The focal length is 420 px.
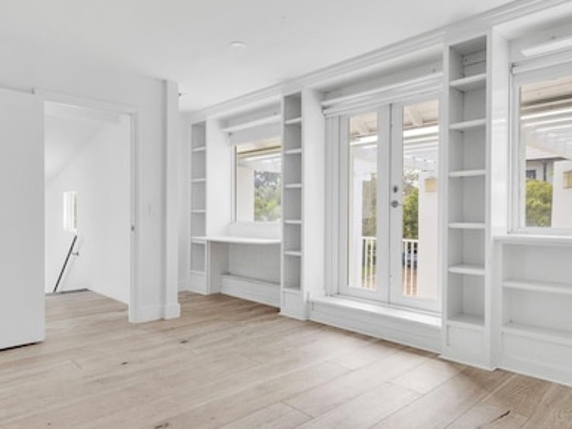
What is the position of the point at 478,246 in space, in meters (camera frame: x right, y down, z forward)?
(1.51, 0.26, 3.48)

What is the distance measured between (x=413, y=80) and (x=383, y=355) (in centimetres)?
236

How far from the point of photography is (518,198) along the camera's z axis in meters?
3.38

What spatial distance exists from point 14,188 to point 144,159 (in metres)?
1.28

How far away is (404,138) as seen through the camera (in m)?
4.12

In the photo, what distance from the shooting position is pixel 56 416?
7.00 feet

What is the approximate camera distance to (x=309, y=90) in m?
4.44

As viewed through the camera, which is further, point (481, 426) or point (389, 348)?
point (389, 348)

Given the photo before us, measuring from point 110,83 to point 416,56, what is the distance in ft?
9.08

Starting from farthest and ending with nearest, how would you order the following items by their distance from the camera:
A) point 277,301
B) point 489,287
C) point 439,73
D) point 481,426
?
1. point 277,301
2. point 439,73
3. point 489,287
4. point 481,426

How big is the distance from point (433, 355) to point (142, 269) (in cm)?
275

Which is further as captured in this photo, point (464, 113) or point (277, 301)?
point (277, 301)

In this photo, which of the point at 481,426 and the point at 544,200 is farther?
the point at 544,200

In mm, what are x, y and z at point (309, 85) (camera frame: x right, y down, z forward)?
(220, -1315, 4338)

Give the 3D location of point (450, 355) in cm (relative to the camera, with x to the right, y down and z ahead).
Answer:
(122, 107, 327)

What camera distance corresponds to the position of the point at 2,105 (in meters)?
3.08

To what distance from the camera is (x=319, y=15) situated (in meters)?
2.99

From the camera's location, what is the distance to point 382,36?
11.1 feet

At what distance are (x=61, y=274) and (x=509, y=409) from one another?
6.12m

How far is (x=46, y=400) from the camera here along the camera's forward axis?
7.59ft

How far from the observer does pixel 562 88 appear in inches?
127

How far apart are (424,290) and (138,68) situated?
339 centimetres

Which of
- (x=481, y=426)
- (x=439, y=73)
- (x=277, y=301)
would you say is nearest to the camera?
(x=481, y=426)
